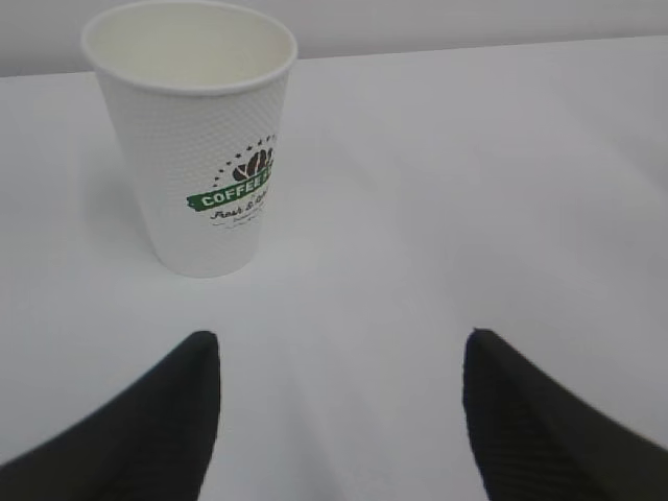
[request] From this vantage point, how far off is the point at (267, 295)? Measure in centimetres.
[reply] Depth: 26.4 centimetres.
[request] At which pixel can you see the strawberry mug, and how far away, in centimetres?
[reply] The camera can't see the strawberry mug from here.
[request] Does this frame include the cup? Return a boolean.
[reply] True
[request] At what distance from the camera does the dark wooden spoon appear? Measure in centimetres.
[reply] I can't answer that: there isn't a dark wooden spoon in the photo.
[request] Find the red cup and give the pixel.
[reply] No red cup in view, so I can't say.
